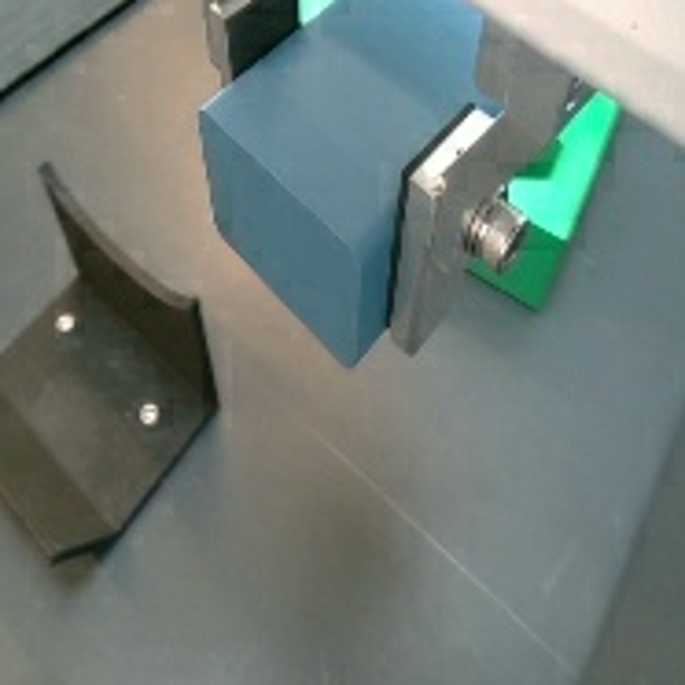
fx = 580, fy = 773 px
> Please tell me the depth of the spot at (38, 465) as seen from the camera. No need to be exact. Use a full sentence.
The z-distance from the camera to the spot at (38, 465) is 29 cm.
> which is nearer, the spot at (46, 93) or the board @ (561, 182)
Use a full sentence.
From the camera's viewpoint, the closer of the spot at (46, 93) and the board @ (561, 182) is the board @ (561, 182).
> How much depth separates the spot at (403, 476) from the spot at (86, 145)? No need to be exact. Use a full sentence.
The spot at (86, 145) is farther from the camera than the spot at (403, 476) by 11 cm.
